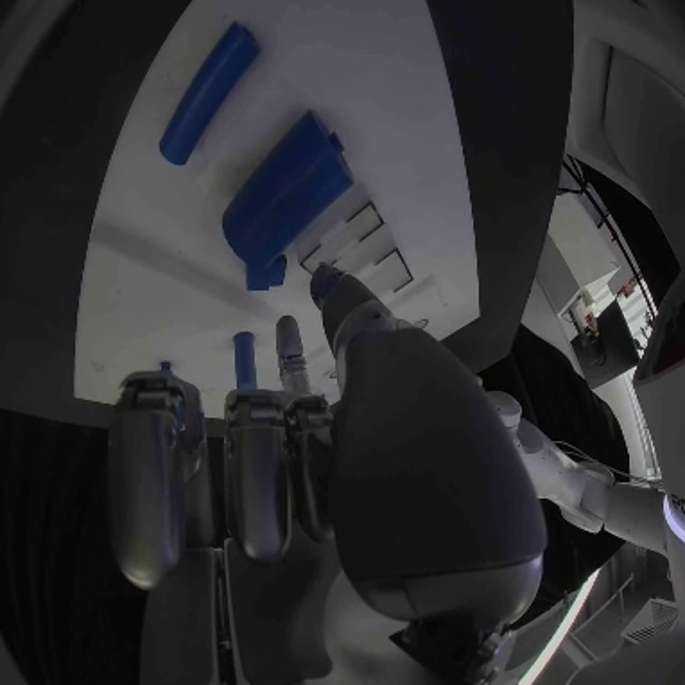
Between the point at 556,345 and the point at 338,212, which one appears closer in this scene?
the point at 338,212

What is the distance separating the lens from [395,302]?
22.8 cm

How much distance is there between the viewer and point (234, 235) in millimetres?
103

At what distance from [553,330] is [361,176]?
1615 millimetres

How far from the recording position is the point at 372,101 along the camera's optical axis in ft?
0.319

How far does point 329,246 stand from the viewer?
0.149 meters

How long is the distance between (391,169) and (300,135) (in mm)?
65

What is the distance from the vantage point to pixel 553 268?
113.1 centimetres

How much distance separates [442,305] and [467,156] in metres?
0.150

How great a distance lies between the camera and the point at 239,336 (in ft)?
0.590

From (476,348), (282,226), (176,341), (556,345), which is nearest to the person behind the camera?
(282,226)

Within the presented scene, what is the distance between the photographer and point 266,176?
9.3 centimetres

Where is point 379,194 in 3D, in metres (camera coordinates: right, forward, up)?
(0.023, 0.140, 0.075)

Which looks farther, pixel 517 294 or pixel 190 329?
pixel 517 294

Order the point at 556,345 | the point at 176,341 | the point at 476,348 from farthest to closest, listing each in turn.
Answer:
1. the point at 556,345
2. the point at 476,348
3. the point at 176,341

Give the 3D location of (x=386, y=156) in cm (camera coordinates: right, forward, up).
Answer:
(2.5, 12.2, 8.6)

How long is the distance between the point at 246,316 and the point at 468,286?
235mm

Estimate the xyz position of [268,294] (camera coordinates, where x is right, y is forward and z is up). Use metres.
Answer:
(-0.057, 0.178, 0.030)

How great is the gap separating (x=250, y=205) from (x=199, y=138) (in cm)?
3.7

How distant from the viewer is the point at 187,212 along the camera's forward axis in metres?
0.108

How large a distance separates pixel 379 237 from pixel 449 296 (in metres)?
0.144

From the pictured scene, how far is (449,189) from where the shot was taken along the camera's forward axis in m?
0.149

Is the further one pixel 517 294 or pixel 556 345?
pixel 556 345
